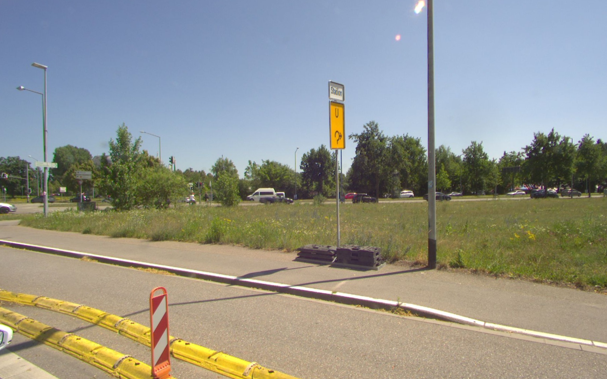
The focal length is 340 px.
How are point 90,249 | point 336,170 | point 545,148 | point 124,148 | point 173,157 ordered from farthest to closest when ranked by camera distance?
point 336,170 → point 545,148 → point 173,157 → point 124,148 → point 90,249

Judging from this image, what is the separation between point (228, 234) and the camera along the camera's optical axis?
1019cm

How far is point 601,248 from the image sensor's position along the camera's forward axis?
263 inches

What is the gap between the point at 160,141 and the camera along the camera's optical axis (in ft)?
170

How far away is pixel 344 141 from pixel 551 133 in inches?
2279

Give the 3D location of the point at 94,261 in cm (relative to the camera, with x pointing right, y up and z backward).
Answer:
(-506, -168, -850)

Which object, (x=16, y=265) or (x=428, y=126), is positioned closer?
(x=428, y=126)

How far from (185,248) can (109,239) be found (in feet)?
13.0

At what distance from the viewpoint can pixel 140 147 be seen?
26.0 m

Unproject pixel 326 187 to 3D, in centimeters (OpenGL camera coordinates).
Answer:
(522, 32, -7682)

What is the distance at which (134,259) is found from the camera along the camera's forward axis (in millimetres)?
8090

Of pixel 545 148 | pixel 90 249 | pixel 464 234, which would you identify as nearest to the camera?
pixel 90 249

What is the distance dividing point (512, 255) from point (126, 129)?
82.9 feet

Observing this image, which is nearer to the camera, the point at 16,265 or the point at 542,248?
the point at 542,248

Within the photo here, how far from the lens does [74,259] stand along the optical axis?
28.5 feet

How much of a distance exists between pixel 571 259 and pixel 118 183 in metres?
25.3

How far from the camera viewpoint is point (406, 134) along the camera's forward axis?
73175 millimetres

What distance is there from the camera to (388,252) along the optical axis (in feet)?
22.9

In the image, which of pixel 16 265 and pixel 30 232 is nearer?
pixel 16 265

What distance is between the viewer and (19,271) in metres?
7.36

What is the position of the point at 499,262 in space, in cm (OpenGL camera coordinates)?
(362, -130, -621)

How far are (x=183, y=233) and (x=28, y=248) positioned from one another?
4.61 metres

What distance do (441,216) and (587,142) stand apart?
5466cm
